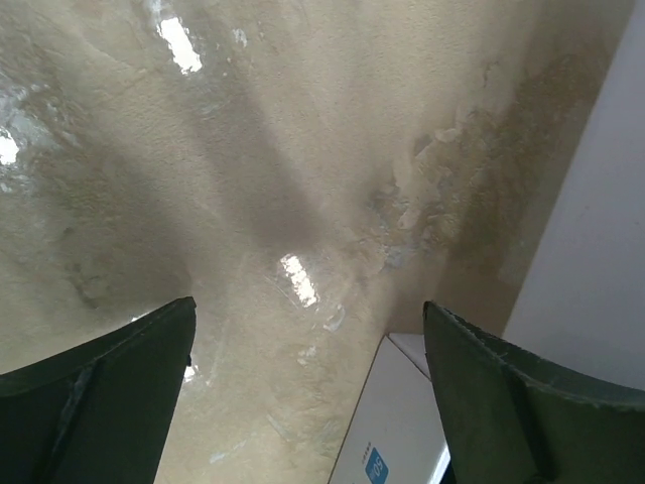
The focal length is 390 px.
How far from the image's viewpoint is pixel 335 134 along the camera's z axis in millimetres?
160

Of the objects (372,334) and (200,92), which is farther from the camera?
(372,334)

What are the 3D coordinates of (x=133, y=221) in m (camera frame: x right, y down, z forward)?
(-0.069, -0.009, 0.139)

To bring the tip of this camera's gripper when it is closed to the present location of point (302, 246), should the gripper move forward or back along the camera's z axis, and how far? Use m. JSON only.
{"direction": "forward", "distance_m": 0.022}

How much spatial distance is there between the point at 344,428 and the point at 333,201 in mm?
131

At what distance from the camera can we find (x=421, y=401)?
0.174 meters

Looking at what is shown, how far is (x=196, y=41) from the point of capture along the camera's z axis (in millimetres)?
129

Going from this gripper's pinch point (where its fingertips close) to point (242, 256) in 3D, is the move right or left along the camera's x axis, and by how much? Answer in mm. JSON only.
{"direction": "left", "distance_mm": 27}

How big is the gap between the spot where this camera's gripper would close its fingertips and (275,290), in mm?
29

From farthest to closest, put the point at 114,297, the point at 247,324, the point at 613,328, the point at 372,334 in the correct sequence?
1. the point at 372,334
2. the point at 247,324
3. the point at 114,297
4. the point at 613,328

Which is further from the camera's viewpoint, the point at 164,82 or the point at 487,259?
the point at 487,259

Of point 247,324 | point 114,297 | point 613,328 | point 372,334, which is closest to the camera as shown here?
point 613,328

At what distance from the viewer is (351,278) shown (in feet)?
0.614

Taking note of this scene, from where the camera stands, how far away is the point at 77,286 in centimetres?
13.8

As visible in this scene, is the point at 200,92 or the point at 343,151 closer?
the point at 200,92

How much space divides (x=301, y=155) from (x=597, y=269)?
0.111m

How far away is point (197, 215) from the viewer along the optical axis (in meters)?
0.147

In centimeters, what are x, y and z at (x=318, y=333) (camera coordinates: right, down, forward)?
(-0.5, 4.2, 19.0)

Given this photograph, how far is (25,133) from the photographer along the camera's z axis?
118 millimetres

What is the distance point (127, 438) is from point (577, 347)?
136 millimetres

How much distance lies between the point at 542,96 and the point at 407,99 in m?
0.083

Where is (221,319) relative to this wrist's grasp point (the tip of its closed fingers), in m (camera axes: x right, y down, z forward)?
(-0.037, 0.007, 0.018)

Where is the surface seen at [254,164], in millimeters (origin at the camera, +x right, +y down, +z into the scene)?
(-29, -31, 150)

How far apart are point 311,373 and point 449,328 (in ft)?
0.322

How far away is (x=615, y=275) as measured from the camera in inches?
4.74

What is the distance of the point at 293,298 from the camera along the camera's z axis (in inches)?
6.98

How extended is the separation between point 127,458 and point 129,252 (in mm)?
70
